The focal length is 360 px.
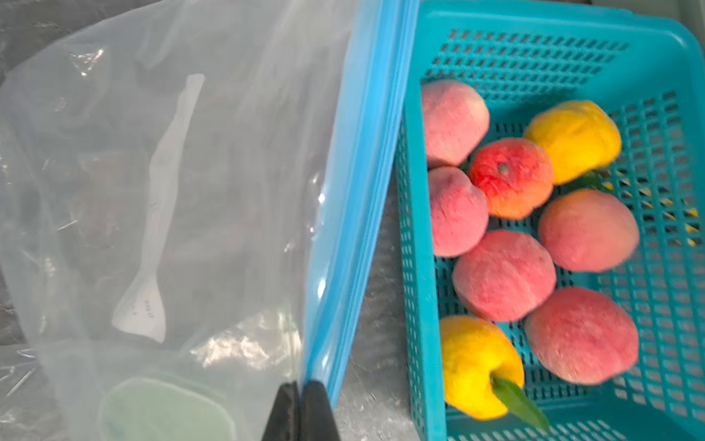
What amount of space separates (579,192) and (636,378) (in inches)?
6.60

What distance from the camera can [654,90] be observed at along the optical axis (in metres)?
0.359

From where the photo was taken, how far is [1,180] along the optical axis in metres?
0.257

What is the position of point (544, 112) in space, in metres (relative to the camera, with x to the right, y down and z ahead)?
(0.176, -0.096, 0.366)

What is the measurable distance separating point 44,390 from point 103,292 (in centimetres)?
7.9

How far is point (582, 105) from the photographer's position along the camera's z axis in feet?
1.164

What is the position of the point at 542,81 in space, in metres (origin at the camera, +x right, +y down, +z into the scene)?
(0.175, -0.124, 0.365)

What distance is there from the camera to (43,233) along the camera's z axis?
10.35 inches

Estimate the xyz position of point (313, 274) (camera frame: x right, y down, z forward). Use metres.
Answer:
(-0.011, 0.014, 0.097)

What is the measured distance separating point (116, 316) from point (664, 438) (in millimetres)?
467

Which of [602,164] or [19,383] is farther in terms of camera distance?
[602,164]

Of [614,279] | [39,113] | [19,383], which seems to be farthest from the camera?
[614,279]

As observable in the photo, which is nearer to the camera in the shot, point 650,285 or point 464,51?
point 464,51

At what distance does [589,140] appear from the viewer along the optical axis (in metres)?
0.344

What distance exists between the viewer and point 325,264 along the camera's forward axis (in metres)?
0.095

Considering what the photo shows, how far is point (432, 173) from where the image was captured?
0.324 meters

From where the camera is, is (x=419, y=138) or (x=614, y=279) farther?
(x=614, y=279)

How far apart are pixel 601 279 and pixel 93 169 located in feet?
1.600

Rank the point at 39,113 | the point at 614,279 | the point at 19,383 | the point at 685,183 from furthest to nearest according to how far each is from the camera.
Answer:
the point at 614,279, the point at 685,183, the point at 39,113, the point at 19,383

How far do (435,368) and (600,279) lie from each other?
0.246 meters

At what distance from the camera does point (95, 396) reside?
0.865 ft

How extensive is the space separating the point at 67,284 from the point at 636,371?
0.507 metres

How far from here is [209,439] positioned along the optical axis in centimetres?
28.4
